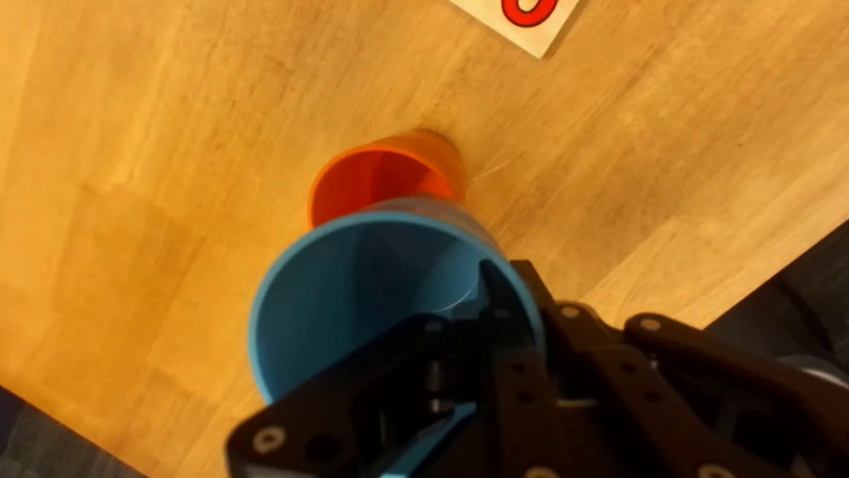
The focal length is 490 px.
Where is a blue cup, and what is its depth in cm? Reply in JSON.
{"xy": [381, 266], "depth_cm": 20.7}
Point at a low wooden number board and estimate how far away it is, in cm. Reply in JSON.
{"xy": [528, 20], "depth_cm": 25.0}
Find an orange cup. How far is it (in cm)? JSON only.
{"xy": [405, 174], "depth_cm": 28.9}
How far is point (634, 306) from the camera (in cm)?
31.6
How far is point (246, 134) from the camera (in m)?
0.319
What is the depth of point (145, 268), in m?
0.385
